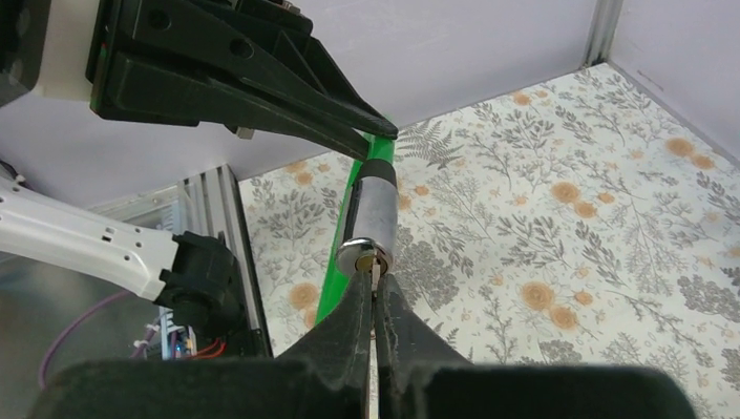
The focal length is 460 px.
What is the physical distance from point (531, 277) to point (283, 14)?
1.532ft

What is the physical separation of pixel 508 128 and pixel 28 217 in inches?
26.10

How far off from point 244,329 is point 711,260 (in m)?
0.603

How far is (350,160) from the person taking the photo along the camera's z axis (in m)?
0.768

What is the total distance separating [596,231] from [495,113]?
282mm

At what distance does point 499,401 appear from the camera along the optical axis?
3.2 centimetres

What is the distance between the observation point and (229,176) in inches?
30.95

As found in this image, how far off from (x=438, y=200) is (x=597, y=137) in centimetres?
28.4

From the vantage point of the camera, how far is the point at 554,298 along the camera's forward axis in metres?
0.557

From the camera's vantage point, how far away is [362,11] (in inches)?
27.05

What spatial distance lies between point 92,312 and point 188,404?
2.395 ft

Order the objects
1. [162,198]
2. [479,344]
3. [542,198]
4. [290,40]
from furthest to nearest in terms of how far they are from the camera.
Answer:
[162,198]
[542,198]
[479,344]
[290,40]

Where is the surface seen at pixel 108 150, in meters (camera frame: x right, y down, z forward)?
(-0.410, -0.092, 0.719)

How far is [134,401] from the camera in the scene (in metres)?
0.032

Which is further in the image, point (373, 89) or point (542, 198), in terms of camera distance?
point (373, 89)

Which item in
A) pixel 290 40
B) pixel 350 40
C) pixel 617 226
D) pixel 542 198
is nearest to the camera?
pixel 290 40

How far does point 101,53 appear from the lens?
0.622 feet

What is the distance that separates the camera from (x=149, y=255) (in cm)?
47.0

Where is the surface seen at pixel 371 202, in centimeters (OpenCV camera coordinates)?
(0.0, -0.3, 17.2)

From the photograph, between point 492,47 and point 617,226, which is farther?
point 492,47

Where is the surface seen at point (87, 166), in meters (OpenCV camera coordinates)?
(-0.447, -0.068, 0.725)

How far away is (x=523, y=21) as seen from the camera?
78.8 centimetres
